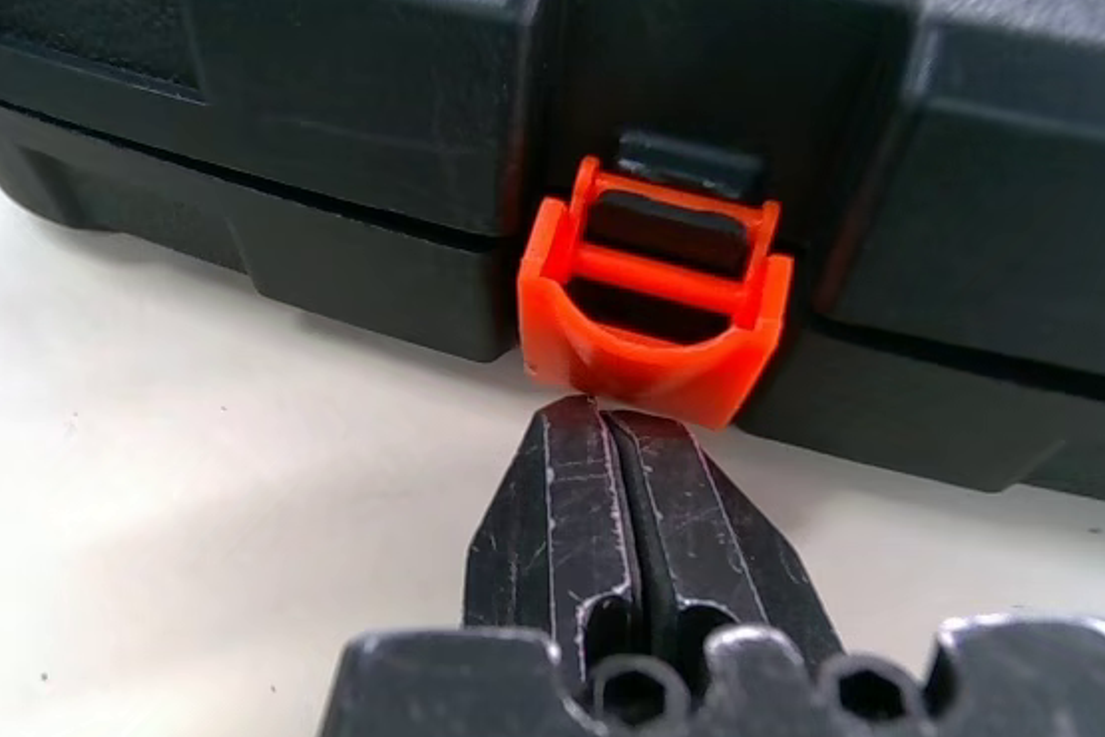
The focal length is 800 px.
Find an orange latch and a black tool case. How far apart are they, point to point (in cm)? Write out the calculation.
Orange latch: pixel (620, 353), depth ≈ 7.9 cm
Black tool case: pixel (337, 114), depth ≈ 8.1 cm
Gap in the image plane ≈ 3.8 cm
Depth gap = 8.1 − 7.9 = 0.2 cm
Total distance = √(gap in the image plane² + depth gap²) = √(3.8² + 0.2²) = 3.8 cm
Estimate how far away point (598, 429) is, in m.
0.084
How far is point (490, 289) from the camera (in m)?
0.096
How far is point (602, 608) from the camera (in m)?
0.061
